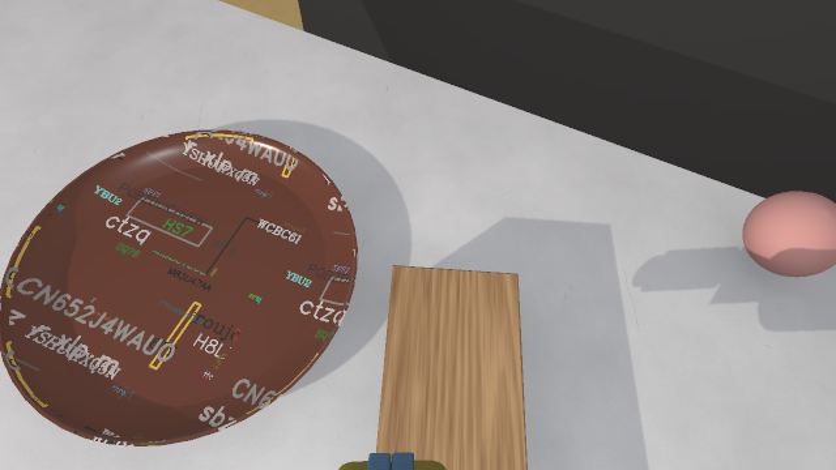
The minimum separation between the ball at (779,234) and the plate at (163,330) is 19.6 cm.
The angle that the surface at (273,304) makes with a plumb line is 90°.
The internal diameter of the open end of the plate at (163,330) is 15.8 cm.
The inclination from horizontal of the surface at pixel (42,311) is 25°.
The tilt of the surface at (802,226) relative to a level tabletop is 36°.
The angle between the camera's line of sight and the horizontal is 61°.
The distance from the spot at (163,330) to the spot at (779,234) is 29.1 cm.
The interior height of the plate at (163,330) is 1.1 cm.
